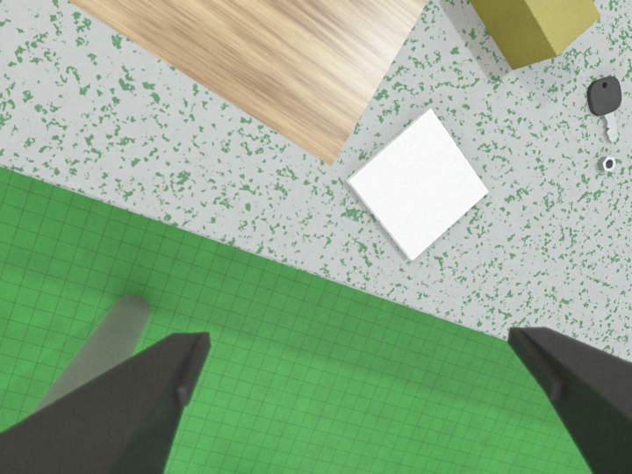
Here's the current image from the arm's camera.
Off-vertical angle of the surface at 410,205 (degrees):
90
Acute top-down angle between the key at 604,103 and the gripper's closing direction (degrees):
71
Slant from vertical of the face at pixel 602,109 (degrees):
90
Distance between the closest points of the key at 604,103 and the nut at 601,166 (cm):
1
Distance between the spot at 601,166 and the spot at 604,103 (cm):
4
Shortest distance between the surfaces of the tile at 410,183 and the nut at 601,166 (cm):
9
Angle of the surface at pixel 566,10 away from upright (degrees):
90
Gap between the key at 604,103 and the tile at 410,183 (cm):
9
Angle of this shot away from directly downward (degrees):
16
